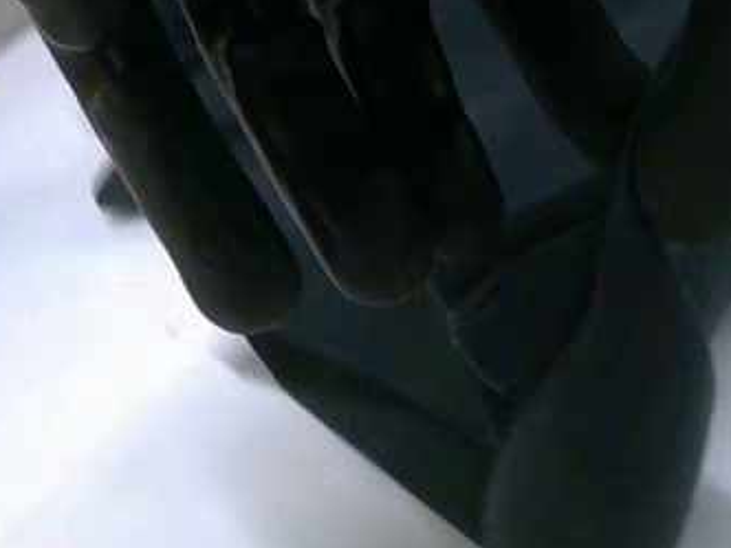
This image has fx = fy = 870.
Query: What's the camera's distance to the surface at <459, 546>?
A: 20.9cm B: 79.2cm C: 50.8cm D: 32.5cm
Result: A
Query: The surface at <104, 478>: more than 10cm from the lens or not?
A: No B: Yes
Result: B
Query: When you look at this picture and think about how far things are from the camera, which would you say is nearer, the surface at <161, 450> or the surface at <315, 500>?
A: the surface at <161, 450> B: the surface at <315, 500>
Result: B
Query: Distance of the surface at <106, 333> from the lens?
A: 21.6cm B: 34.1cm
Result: B
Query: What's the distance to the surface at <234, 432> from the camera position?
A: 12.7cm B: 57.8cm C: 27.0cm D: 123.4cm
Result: C
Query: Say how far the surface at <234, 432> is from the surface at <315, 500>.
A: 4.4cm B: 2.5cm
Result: A
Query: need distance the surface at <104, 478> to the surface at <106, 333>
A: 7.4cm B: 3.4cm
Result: A
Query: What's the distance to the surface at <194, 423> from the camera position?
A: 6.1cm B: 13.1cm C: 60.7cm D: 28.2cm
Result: D
